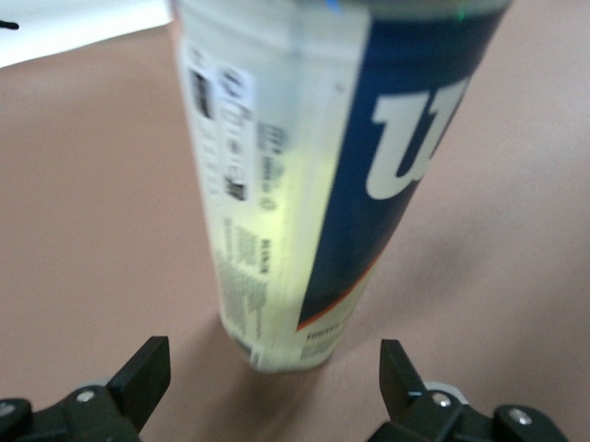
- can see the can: Y
